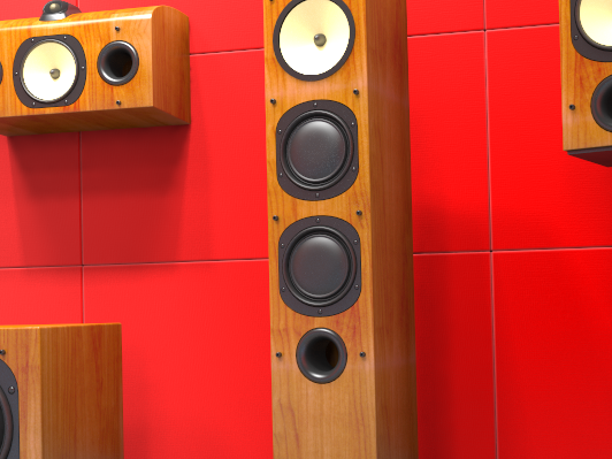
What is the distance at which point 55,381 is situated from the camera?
1.92 m

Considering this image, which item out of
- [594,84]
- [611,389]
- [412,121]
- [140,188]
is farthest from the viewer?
[140,188]

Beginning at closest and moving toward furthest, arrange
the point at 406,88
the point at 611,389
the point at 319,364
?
1. the point at 319,364
2. the point at 406,88
3. the point at 611,389

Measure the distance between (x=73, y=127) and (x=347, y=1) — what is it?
922mm

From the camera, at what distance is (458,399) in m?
2.27

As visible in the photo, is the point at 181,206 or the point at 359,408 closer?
the point at 359,408

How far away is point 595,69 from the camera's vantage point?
1.73m

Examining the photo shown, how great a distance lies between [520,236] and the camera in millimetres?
2264

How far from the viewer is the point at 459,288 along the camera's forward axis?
2290 mm

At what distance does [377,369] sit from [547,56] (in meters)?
0.90

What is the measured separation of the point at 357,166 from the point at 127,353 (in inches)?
37.3

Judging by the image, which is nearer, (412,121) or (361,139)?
(361,139)

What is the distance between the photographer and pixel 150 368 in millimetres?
2467

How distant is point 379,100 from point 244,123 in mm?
646

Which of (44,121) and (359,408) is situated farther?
(44,121)

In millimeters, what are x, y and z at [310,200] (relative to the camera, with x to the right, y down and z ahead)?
(8, -54, 1932)

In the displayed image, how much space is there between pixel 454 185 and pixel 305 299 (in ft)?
2.04

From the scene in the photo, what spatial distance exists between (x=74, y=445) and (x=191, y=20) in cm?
108

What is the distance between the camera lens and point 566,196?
2.24 metres

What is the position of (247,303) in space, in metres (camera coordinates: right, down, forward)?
(-0.14, 0.17, 2.42)

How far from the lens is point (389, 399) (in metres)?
1.84

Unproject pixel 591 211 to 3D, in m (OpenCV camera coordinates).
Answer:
(0.63, -0.04, 2.23)

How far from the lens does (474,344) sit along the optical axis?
227cm
